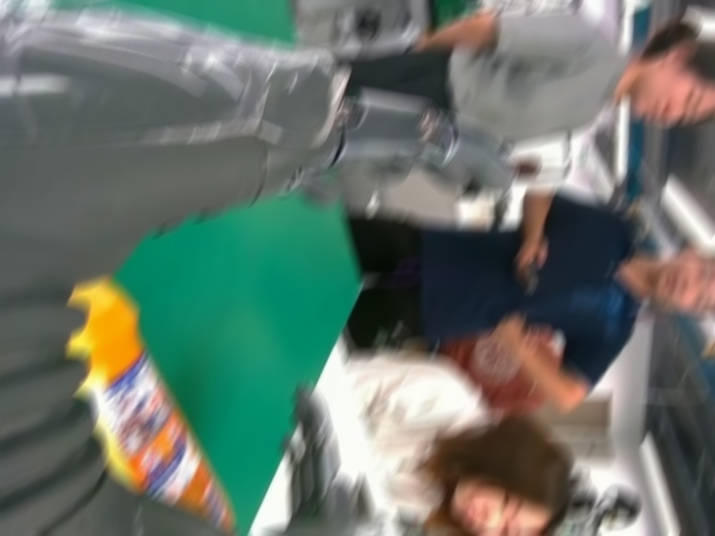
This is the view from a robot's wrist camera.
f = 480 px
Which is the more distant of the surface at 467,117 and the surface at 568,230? Between the surface at 568,230 and the surface at 467,117, the one that lies farther from the camera is the surface at 568,230.
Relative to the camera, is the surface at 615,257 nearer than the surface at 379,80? No
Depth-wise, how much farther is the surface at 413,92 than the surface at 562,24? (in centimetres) Relative to the camera, the surface at 413,92 is deeper than the surface at 562,24 by 14.8 centimeters.
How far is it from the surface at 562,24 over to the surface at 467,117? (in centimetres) The segment joining the surface at 562,24 and the surface at 467,117 has a length of 28.2 centimeters.
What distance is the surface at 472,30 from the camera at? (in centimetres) The range from the camera to the surface at 472,30 is 103.8 centimeters.
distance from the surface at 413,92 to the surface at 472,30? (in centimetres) The distance separating the surface at 413,92 and the surface at 472,30 is roughly 18.4 centimeters.
